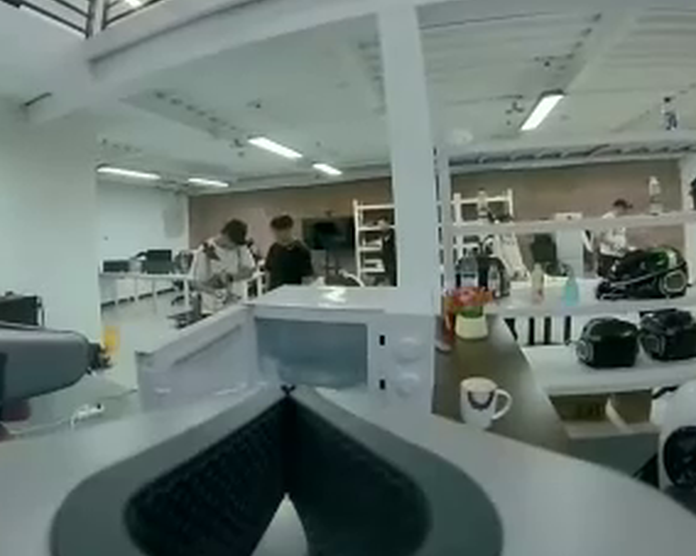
the point at (219, 116) depth estimate: 3.81 m
the point at (547, 439) depth estimate: 0.69 m
the point at (42, 270) depth estimate: 3.10 m
the point at (425, 108) depth estimate: 1.68 m
the point at (47, 383) depth estimate: 0.12 m
